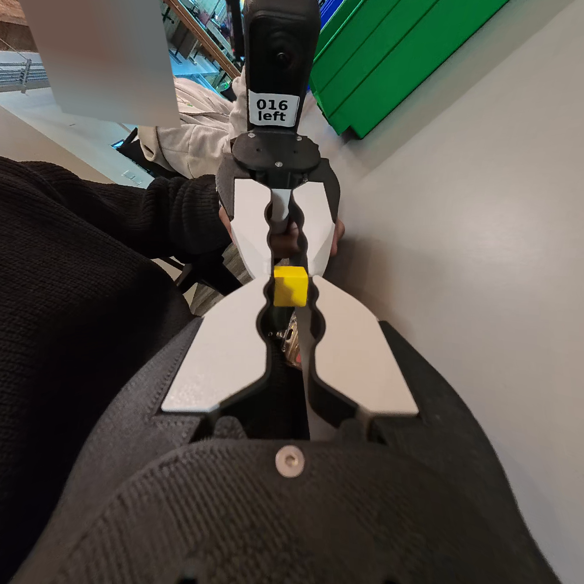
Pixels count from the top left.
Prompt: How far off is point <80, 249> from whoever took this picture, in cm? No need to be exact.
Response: The camera sees point <80, 249> at a depth of 26 cm.

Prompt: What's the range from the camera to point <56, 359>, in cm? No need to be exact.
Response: In camera coordinates, point <56, 359> has a depth of 18 cm.

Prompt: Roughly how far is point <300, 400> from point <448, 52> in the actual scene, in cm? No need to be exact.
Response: The segment joining point <300, 400> and point <448, 52> has a length of 39 cm.

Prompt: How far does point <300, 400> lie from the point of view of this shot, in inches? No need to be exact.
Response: The z-distance from the camera to point <300, 400> is 8 in.

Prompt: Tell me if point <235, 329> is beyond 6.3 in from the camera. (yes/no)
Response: No.

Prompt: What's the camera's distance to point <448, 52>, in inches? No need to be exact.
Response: In this image, the depth of point <448, 52> is roughly 10 in.

